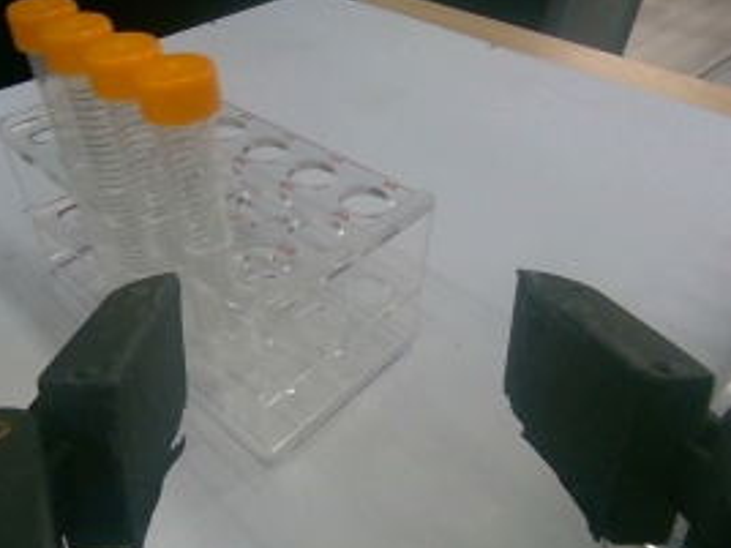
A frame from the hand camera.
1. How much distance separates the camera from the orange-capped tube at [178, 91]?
5.6 inches or so.
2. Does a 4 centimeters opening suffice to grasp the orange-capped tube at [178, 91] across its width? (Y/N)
Y.
